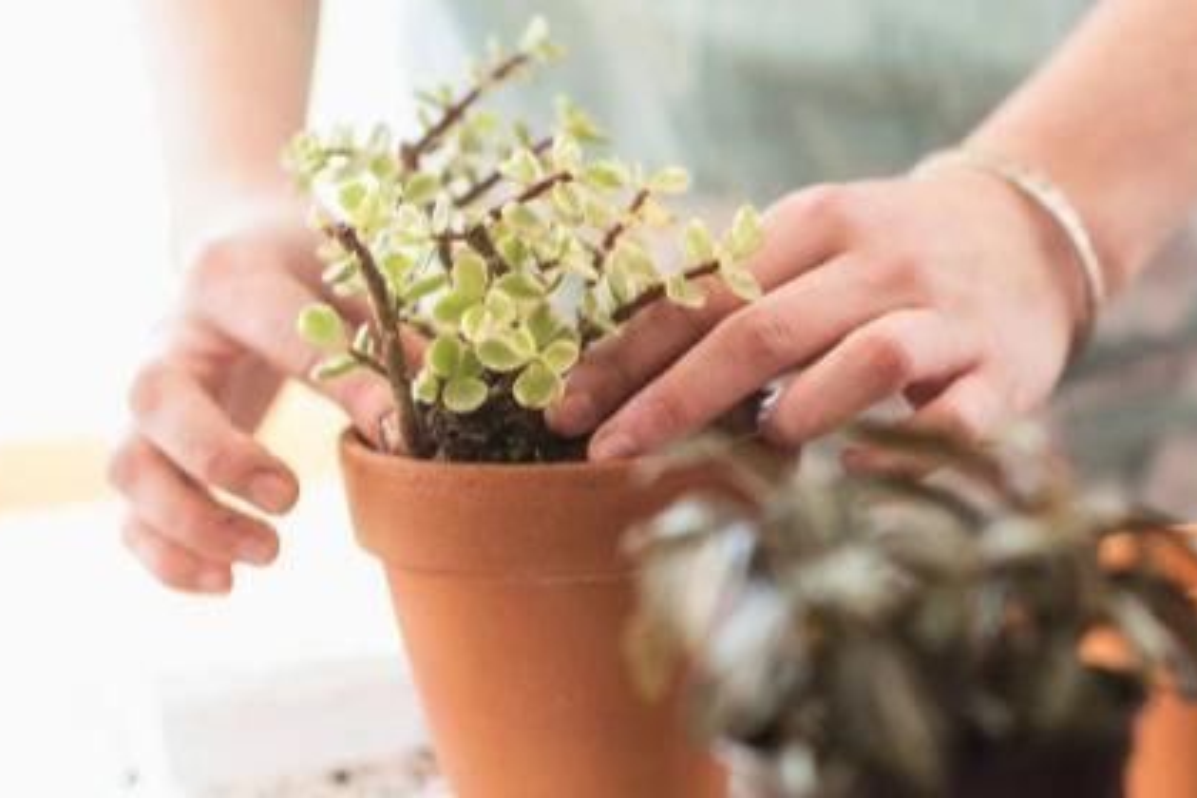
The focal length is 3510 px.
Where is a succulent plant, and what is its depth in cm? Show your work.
Location: (497, 260)
Endpoints: (303, 312), (748, 209)
Apparent size = √((748 − 303)² + (312 − 209)²) = 457 px
Real size ≈ 12.1 cm
Distance = focal length × real size ÷ apparent size = 3510 × 12.1 ÷ 457 = 92.9 cm
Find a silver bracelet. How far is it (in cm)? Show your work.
Location: (1050, 209)
Endpoints: (970, 149), (1104, 303)
Apparent size = √((1104 − 970)² + (303 − 149)²) = 204 px
Real size ≈ 6.3 cm
Distance = focal length × real size ÷ apparent size = 3510 × 6.3 ÷ 204 = 108.4 cm
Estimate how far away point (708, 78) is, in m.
1.29
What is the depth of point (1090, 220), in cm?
110.5
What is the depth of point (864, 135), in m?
1.27
